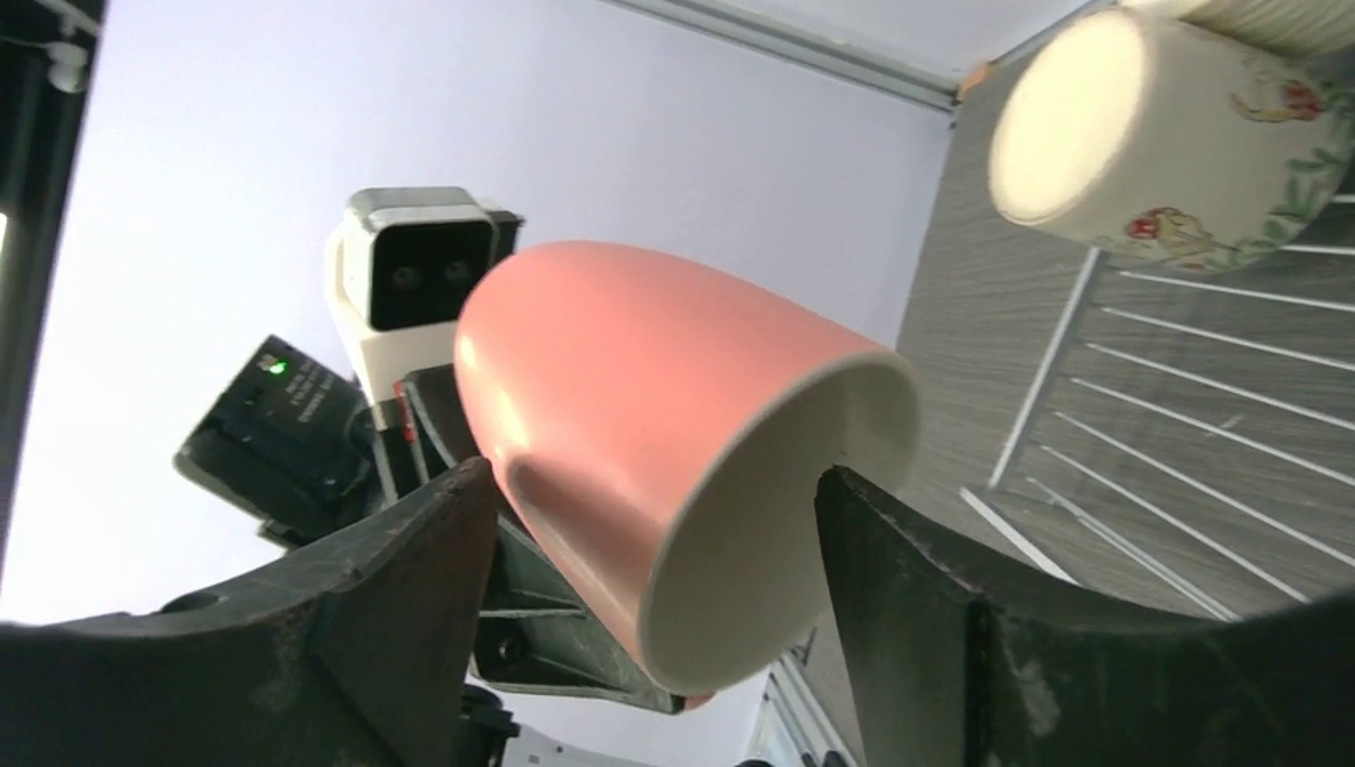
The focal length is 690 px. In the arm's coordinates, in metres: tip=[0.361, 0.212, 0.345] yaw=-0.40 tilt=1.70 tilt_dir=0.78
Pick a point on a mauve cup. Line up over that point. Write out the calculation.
Mauve cup: at (670, 398)
Spot straight below the gripper: (655, 475)
Offset right in the picture ≈ 0.030 m
Offset up in the picture ≈ -0.022 m (measured parallel to the ground, though from here the point appears above the landing spot)
Picture right, in the arm's axes = (cos(yaw), sin(yaw)) = (cos(-0.40), sin(-0.40)) = (0.921, -0.389)
Picture up, in the arm's axes = (-sin(yaw), cos(yaw)) = (0.389, 0.921)
Move = offset right · picture right + offset up · picture up = 0.030 · (0.921, -0.389) + (-0.022) · (0.389, 0.921) = (0.019, -0.032) m
New position = tip + move = (0.361, 0.212) + (0.019, -0.032) = (0.380, 0.180) m
Length of the move = √(0.019² + (-0.032)²) = 0.037 m
Lined up to begin with (within 0.02 m)? 0.037 ≥ 0.02, so no
